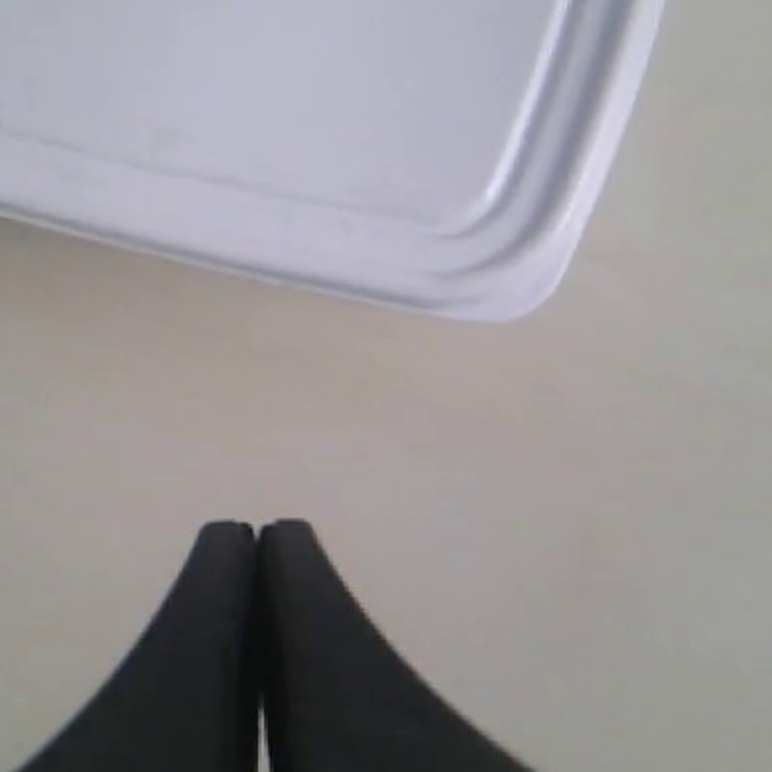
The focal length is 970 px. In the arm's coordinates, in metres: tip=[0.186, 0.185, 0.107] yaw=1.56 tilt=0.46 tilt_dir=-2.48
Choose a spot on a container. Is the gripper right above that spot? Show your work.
Container: pixel (211, 65)
Spot straight below the gripper: (392, 457)
Gap right in the picture ≈ -0.034 m
Gap up in the picture ≈ 0.088 m
Picture right, in the arm's axes = (cos(yaw), sin(yaw)) = (cos(1.56), sin(1.56)) = (0.011, 1.000)
Picture up, in the arm's axes = (-sin(yaw), cos(yaw)) = (-1.000, 0.011)
Move = gap right × picture right + gap up × picture up = -0.034 × (0.011, 1.000) + 0.088 × (-1.000, 0.011) = (-0.088, -0.033) m
New position = tip + move = (0.186, 0.185) + (-0.088, -0.033) = (0.098, 0.152) m
Length of the move = √((-0.088)² + (-0.033)²) = 0.094 m
Lined up (within 0.02 m)? 0.094 ≥ 0.02, so no
